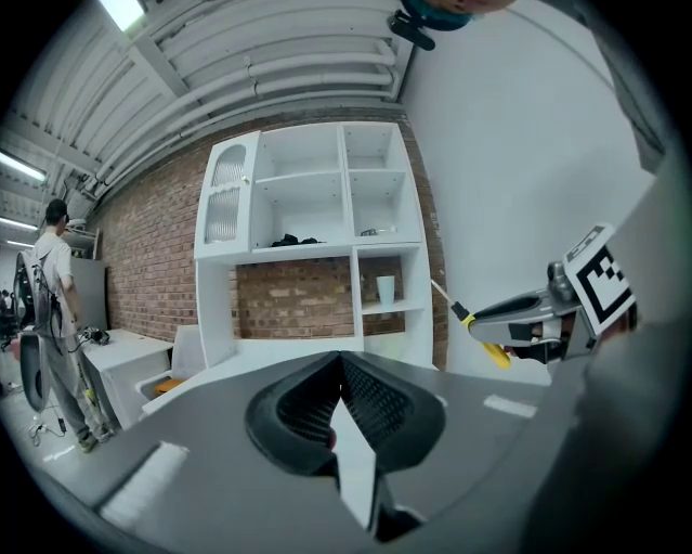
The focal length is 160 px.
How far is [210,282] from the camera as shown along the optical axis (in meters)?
0.69

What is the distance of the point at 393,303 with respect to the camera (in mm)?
735

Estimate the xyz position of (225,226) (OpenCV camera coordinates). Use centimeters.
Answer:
(-52.9, -22.4, 60.9)

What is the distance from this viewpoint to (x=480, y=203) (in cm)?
63.6

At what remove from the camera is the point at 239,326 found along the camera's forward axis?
906 mm

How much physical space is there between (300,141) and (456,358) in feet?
5.25

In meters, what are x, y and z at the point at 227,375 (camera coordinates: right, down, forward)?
(-0.509, 0.427, 0.554)

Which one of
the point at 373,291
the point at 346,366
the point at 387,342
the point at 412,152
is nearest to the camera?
the point at 346,366

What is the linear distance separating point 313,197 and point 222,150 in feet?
1.94

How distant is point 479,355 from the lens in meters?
0.69

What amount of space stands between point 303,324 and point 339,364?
88.4 centimetres

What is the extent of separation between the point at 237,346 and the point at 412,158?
172.7cm

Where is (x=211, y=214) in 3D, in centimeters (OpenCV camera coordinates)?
(-63.0, -29.4, 61.2)

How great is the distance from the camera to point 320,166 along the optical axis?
89.8cm

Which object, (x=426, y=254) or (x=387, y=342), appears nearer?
(x=426, y=254)

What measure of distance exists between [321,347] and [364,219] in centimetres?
73.8

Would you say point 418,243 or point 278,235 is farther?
point 278,235

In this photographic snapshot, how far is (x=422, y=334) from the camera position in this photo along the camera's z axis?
0.65m

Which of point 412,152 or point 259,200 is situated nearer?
point 259,200

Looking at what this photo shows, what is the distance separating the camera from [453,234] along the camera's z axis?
34.26 inches

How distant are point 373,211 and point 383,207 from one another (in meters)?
0.07

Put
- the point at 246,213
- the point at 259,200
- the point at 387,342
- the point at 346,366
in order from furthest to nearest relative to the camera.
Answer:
the point at 387,342 > the point at 259,200 > the point at 246,213 > the point at 346,366

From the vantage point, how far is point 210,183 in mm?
612
